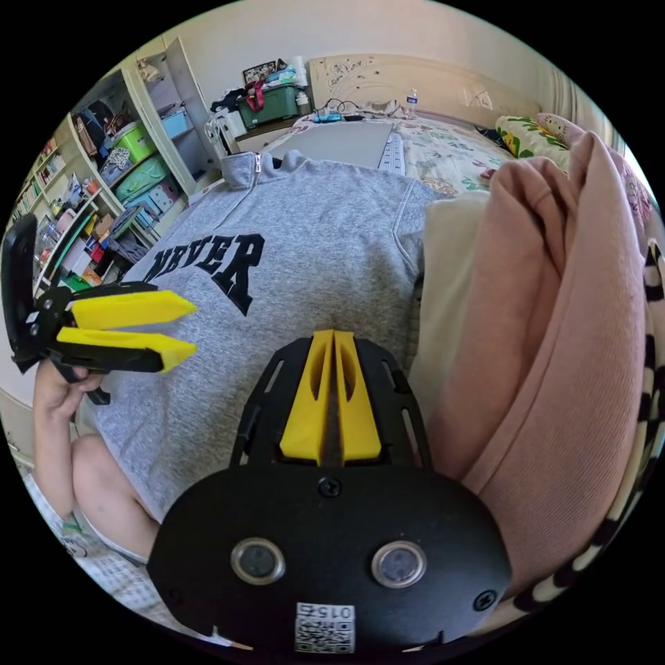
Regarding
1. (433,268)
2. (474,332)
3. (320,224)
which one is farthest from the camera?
(320,224)

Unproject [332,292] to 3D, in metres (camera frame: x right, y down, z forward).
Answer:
(-0.003, -0.053, 0.221)

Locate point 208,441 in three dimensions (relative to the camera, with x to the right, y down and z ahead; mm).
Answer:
(-130, 105, 160)

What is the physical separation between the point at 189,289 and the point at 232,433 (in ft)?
0.71

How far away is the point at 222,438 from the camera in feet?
0.53

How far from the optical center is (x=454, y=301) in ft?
0.34

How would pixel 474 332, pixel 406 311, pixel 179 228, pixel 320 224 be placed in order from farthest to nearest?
pixel 179 228, pixel 320 224, pixel 406 311, pixel 474 332

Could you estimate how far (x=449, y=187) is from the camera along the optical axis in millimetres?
347

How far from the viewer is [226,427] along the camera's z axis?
0.17m

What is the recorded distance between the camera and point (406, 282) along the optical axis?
8.46 inches

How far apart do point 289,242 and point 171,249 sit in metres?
0.33

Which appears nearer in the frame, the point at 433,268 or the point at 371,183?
the point at 433,268

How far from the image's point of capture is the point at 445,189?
0.34m

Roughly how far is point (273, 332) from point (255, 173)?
49.6 cm

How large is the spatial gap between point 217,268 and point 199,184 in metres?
2.91

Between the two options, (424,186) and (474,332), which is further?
(424,186)

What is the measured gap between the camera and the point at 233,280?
24.4 centimetres

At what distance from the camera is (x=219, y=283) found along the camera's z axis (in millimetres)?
243

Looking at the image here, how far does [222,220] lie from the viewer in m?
0.33

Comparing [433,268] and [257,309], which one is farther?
[257,309]

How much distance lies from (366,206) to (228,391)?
1.123ft

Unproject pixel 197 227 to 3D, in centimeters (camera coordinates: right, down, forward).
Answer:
(-32.5, -26.0, 35.1)

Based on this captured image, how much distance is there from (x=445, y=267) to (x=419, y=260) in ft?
0.40
